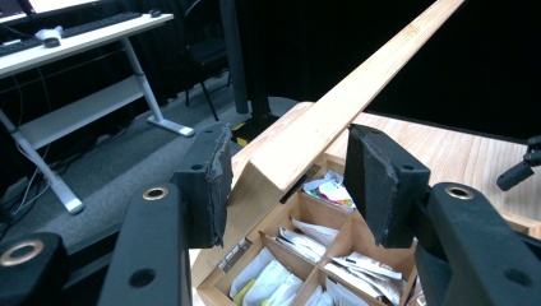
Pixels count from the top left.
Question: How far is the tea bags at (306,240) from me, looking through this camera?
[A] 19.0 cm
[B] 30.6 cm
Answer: B

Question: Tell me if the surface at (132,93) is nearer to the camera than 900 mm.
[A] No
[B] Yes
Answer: A

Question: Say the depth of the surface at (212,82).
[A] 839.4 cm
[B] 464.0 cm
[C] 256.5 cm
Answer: C

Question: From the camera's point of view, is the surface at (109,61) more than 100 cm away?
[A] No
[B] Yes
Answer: B

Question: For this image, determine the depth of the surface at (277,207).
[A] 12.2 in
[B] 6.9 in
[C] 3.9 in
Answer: A

